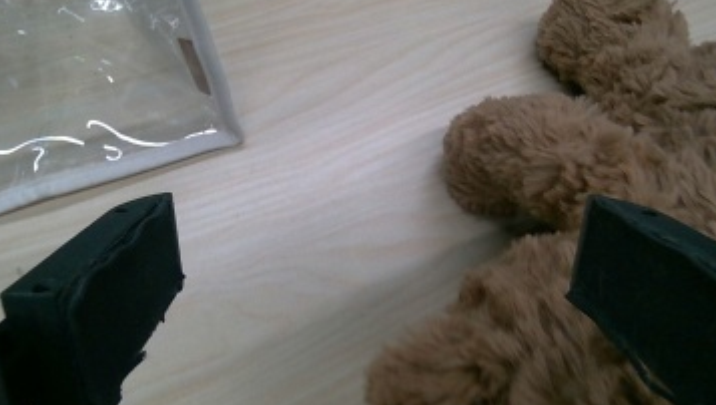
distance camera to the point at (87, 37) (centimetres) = 27
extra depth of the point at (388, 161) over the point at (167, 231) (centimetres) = 17
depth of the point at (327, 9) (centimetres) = 30
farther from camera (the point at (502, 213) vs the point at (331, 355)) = point at (502, 213)
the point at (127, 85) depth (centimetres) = 25
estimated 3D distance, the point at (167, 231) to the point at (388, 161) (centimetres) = 18
